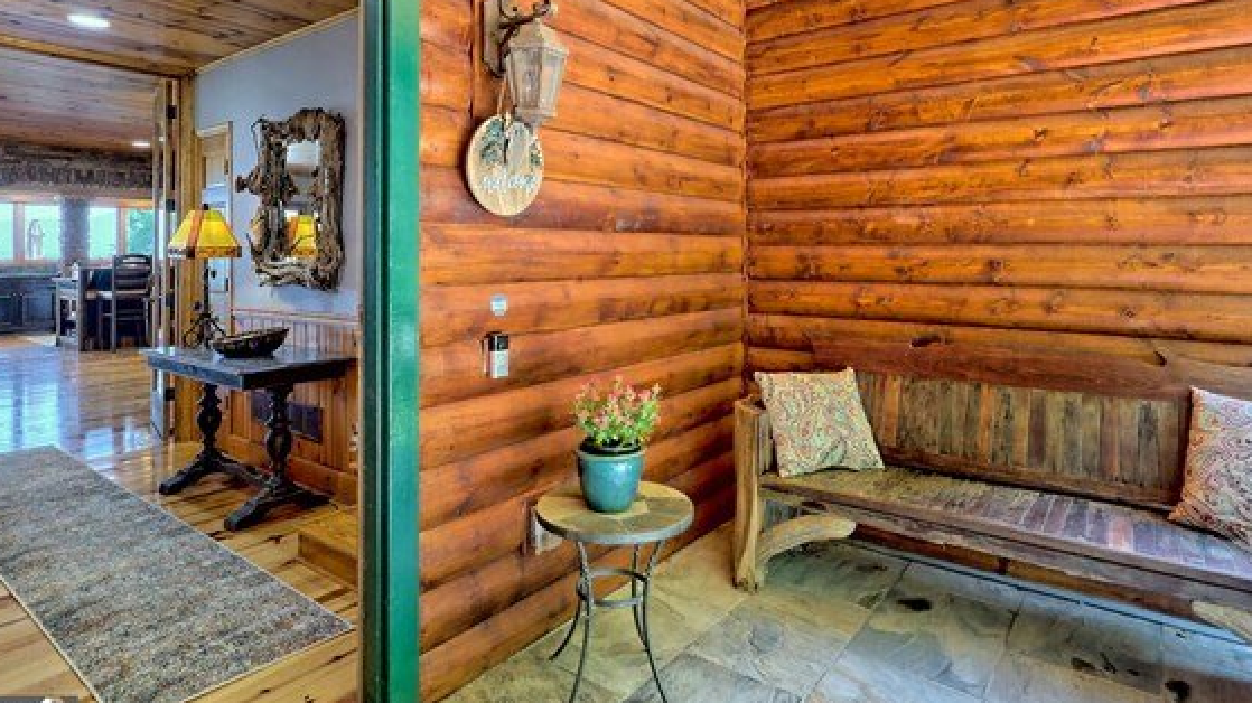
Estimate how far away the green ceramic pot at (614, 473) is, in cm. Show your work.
Endpoints: (610, 449), (610, 514)
Actual span ≈ 19.9 cm
Span in pixels = 514 - 449 = 65 px
Focal length ≈ 720 px
Distance = focal length * actual span / span in pixels = 720 * 19.9 / 65 = 220.4 cm
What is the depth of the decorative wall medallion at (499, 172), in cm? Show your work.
Endpoints: (504, 113), (504, 218)
Actual span ≈ 34.3 cm
Span in pixels = 218 - 113 = 105 px
Distance = focal length * actual span / span in pixels = 720 * 34.3 / 105 = 235.2 cm
